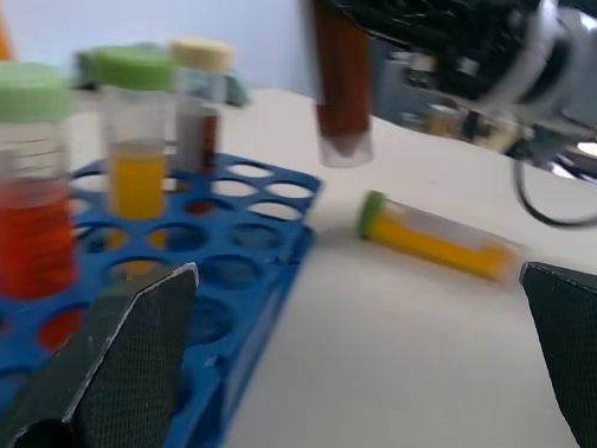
From the viewpoint of this photo, pixel [346, 109] is 0.22 m away.
From the viewpoint of this photo, pixel [117, 442] is 0.06 m away.
From the viewpoint of this photo, pixel [132, 61] is 0.19 m away.
From the viewpoint of this photo, pixel [156, 53] is 0.21 m away.
From the viewpoint of this photo, pixel [530, 29] is 0.21 m away.
